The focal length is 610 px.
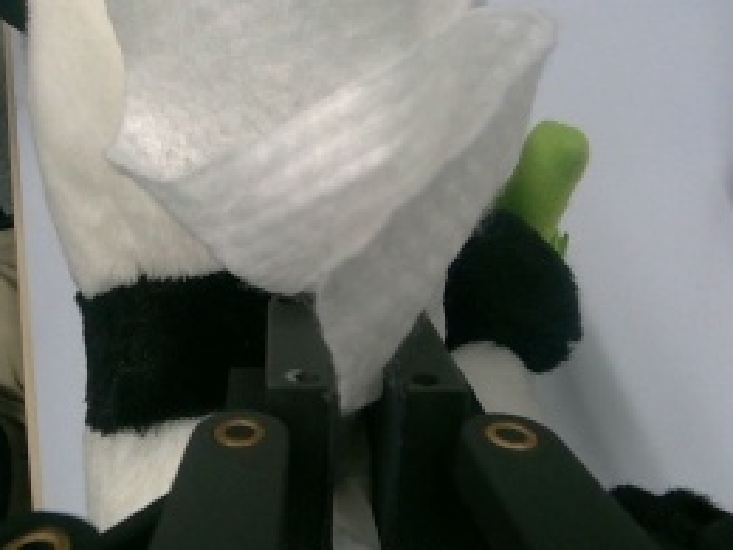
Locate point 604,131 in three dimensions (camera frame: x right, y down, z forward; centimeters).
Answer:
(10.6, -6.5, 29.6)

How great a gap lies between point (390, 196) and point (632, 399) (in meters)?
0.19

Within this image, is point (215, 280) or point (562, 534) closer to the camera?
point (562, 534)

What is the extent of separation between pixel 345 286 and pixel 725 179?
0.25 m

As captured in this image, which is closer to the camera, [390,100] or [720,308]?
[390,100]

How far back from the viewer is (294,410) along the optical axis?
0.252ft

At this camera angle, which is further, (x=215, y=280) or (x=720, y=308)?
(x=720, y=308)

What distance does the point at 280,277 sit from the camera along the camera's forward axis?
0.09 metres

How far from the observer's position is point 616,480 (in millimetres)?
231

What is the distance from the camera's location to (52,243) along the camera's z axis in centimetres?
27.6

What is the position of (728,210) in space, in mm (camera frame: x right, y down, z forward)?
(148, -27, 278)

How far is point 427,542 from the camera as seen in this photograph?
80 millimetres

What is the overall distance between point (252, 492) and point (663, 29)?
334mm

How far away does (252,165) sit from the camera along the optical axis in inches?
3.28

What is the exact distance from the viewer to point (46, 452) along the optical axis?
235mm

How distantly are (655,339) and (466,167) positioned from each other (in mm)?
197

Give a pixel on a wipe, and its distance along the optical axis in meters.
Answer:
[317, 150], 0.083 meters

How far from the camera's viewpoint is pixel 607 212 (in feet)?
0.91
